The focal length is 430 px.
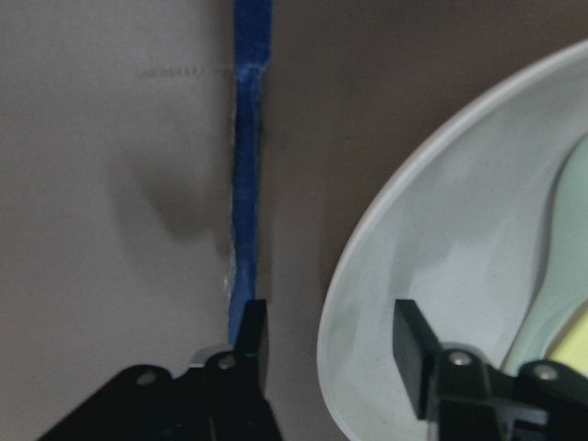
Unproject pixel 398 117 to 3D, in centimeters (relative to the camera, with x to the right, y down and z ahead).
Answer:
(3.0, -3.1, 13.2)

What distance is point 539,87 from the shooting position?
0.429 ft

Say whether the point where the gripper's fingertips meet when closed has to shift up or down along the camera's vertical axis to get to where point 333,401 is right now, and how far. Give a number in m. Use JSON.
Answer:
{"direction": "down", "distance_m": 0.026}

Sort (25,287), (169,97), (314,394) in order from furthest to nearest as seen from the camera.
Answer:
1. (314,394)
2. (25,287)
3. (169,97)

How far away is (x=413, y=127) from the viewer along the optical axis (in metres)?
0.14

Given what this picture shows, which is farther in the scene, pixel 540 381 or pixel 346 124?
pixel 346 124

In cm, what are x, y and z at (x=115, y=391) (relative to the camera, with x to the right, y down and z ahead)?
(-4.2, 3.9, 9.8)

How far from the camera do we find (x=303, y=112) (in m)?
0.13

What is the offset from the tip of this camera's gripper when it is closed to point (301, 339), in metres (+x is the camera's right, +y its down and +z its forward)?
(-0.011, 0.010, 0.016)

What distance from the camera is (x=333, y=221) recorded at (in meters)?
0.15

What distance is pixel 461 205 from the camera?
0.487ft

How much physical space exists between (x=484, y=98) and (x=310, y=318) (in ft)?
0.33

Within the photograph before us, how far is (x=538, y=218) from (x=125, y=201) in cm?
14.3

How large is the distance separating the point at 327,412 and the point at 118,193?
141 millimetres

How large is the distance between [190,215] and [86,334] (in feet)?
0.21

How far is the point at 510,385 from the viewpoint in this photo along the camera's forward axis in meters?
0.11

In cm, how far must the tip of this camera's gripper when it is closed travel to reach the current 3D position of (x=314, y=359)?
3.2

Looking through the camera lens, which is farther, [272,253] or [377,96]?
[272,253]

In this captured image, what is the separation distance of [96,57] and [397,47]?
3.23 inches

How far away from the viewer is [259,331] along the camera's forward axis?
0.13m

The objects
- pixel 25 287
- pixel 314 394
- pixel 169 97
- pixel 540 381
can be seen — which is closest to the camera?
pixel 540 381

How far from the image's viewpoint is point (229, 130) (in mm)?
127

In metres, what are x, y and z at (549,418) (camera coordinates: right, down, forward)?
(0.055, 0.044, 0.095)

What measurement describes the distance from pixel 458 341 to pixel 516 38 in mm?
121

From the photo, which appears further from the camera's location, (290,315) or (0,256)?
(290,315)

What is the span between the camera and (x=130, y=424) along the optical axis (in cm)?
9.1

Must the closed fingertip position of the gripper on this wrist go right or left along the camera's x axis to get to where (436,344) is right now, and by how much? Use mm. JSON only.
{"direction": "right", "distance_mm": 26}
